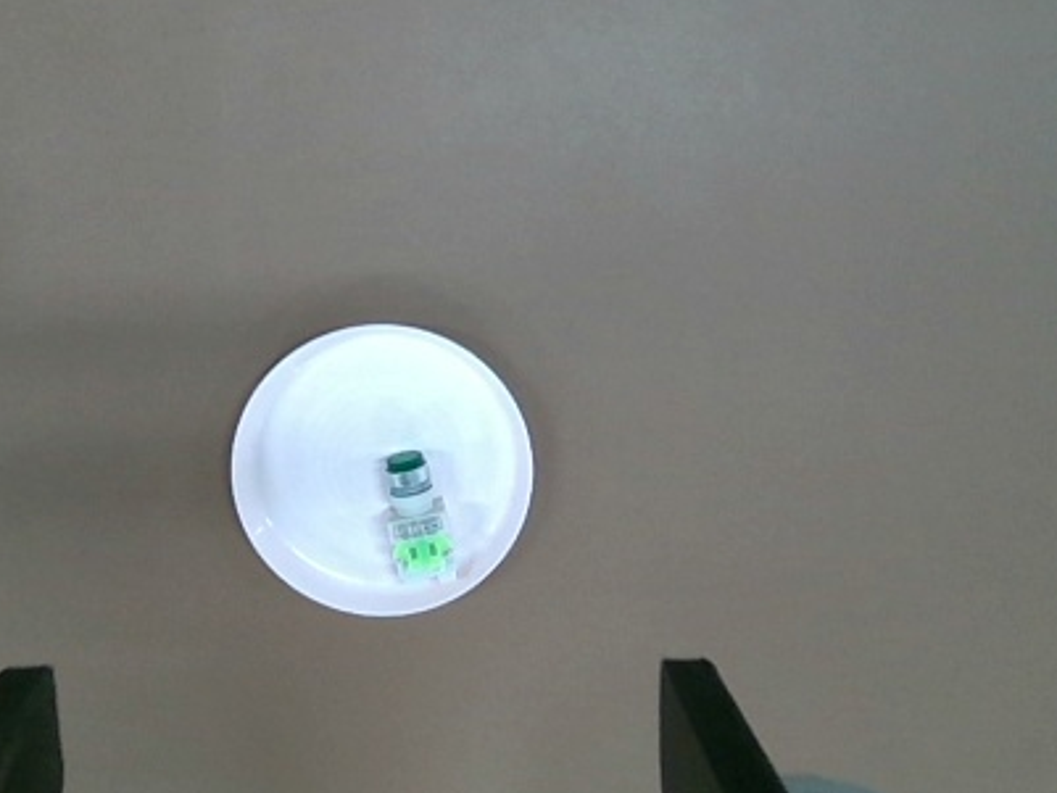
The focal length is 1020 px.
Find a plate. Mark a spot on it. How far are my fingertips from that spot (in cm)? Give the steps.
Where the fingertips would meet: at (360, 681), depth ≈ 16.4 cm
Plate: at (372, 391), depth ≈ 63.1 cm
Forward = object depth - fingertip depth = 63.1 - 16.4 = 46.7 cm
Right of the fingertips ≈ -2.3 cm
Down from the fingertips ≈ -1.0 cm
Distance = √(forward² + right² + down²) = √(46.7² + (-2.3)² + (-1.0)²) = 46.8 cm
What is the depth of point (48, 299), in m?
0.630
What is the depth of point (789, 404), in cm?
63.8
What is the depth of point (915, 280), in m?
0.627
